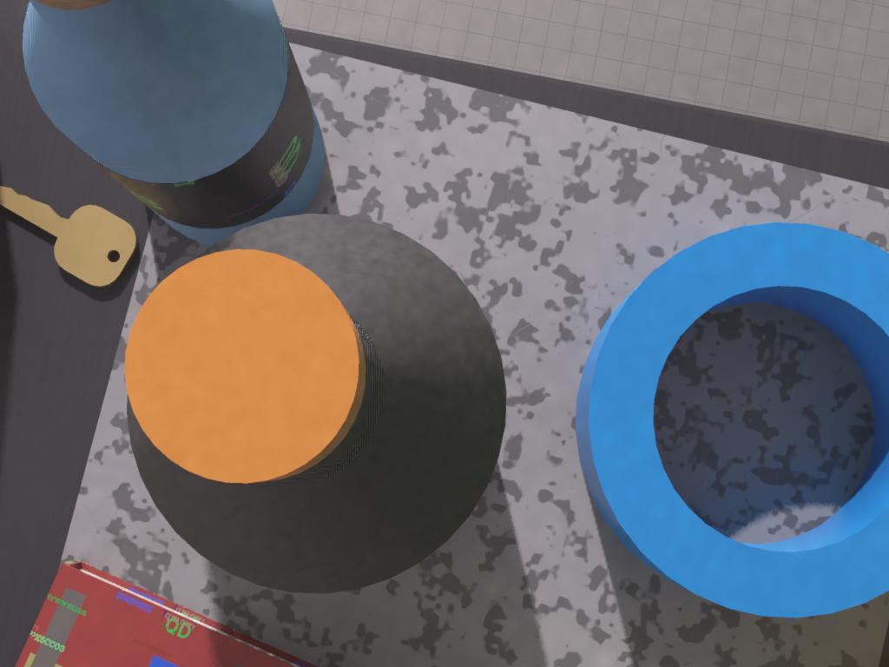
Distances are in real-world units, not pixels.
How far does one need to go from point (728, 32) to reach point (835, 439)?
86.9 centimetres

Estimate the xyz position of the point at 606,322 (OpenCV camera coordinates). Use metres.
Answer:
(0.051, -0.003, 0.503)

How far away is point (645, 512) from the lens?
0.454 meters

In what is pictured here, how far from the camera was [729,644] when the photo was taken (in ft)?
1.634

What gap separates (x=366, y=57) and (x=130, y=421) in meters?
0.228

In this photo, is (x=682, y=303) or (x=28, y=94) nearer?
(x=682, y=303)

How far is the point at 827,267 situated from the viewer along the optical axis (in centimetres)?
45.9

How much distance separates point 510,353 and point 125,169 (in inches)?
6.47

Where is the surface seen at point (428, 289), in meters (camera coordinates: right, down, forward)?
(-0.003, -0.008, 0.303)

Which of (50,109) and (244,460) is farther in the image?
(50,109)

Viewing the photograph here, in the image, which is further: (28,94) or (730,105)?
(730,105)

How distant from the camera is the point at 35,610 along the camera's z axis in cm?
50.0

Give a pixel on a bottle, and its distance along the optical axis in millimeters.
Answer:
[293,389], 204 millimeters

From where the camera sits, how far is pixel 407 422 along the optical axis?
0.277 metres

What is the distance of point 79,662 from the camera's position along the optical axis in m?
0.479

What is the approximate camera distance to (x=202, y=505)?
11.52 inches

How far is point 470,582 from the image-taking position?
50.0 cm

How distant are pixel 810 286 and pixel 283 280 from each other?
0.930 feet
